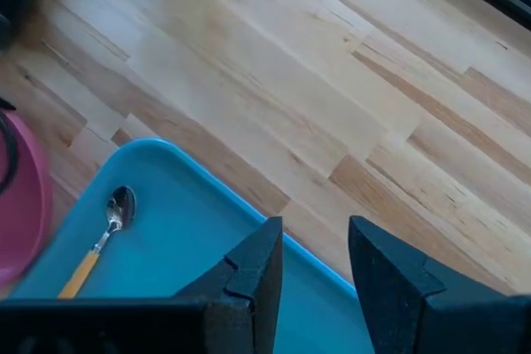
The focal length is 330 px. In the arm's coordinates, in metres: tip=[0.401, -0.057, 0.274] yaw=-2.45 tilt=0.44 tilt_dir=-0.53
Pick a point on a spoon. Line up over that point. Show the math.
Spoon: pixel (119, 209)
Going straight down, the gripper lands at: (335, 202)
Error right in the image ≈ -0.257 m
Error up in the image ≈ -0.011 m
Image right, in the arm's axes = (cos(yaw), sin(yaw)) = (cos(-2.45), sin(-2.45)) = (-0.770, -0.638)
Image up, in the arm's axes = (-sin(yaw), cos(yaw)) = (0.638, -0.770)
Move = error right × image right + error up × image up = -0.257 × (-0.770, -0.638) + (-0.011) × (0.638, -0.770) = (0.191, 0.172) m
New position = tip + move = (0.401, -0.057) + (0.191, 0.172) = (0.592, 0.115) m
Distance to move = √(0.191² + 0.172²) = 0.257 m
Already lined up (within 0.02 m)? 0.257 ≥ 0.02, so no
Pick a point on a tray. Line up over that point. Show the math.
Tray: pixel (193, 221)
Going straight down, the gripper lands at: (335, 202)
Error right in the image ≈ -0.172 m
Error up in the image ≈ -0.025 m
Image right, in the arm's axes = (cos(yaw), sin(yaw)) = (cos(-2.45), sin(-2.45)) = (-0.770, -0.638)
Image up, in the arm's axes = (-sin(yaw), cos(yaw)) = (0.638, -0.770)
Move = error right × image right + error up × image up = -0.172 × (-0.770, -0.638) + (-0.025) × (0.638, -0.770) = (0.116, 0.129) m
New position = tip + move = (0.401, -0.057) + (0.116, 0.129) = (0.517, 0.072) m
Distance to move = √(0.116² + 0.129²) = 0.173 m
Already lined up (within 0.02 m)? 0.173 ≥ 0.02, so no
